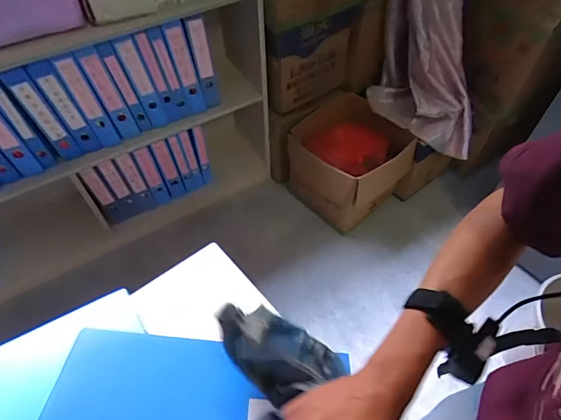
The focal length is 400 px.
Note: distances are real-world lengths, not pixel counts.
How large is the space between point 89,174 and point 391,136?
1045 millimetres

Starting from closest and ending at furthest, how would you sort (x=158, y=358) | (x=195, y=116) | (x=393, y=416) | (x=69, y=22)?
(x=393, y=416)
(x=158, y=358)
(x=69, y=22)
(x=195, y=116)

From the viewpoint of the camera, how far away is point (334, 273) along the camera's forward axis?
1487mm

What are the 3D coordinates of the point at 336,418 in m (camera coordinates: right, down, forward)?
(0.049, 0.183, 0.330)

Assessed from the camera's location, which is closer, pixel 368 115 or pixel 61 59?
pixel 61 59

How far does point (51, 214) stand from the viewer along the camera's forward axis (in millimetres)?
1406

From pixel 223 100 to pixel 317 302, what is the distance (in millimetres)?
777

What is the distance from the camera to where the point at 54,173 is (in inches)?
50.38

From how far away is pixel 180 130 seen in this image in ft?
4.63

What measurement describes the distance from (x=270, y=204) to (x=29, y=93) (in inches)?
35.69

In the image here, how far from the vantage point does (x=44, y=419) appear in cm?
39.8

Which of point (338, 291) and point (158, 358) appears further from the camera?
point (338, 291)

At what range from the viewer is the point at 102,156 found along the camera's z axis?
1325 mm

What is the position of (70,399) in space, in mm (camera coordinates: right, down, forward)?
(-219, 199, 417)

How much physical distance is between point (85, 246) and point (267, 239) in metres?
0.71

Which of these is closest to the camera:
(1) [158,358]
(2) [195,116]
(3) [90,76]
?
(1) [158,358]

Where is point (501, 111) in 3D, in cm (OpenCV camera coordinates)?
(84.0, -36.8, 149.3)

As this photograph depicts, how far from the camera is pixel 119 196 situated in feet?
4.82

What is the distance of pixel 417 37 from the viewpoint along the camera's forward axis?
130.9 centimetres

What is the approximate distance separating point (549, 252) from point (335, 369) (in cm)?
25.5

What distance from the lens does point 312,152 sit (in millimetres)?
1479

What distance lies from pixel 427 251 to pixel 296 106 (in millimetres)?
760

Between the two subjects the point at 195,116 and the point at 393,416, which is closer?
the point at 393,416
